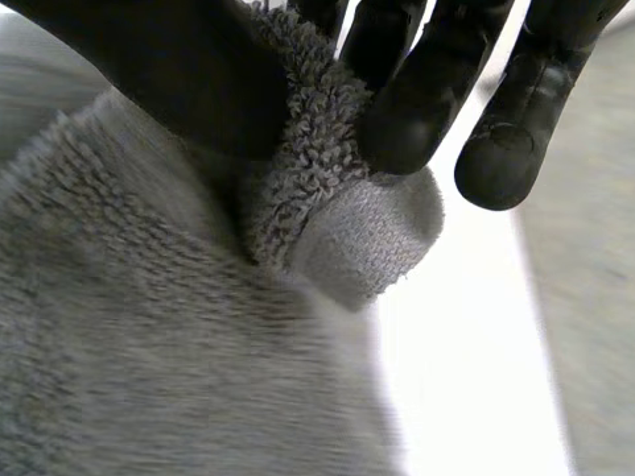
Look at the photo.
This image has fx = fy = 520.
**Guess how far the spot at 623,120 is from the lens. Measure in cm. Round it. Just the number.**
67

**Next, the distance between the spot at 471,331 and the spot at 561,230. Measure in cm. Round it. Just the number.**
31

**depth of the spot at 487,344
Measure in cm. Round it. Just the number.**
47

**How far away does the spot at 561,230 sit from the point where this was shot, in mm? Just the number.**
670

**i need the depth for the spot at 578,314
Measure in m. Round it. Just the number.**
0.62

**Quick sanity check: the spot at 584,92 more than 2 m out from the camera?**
no

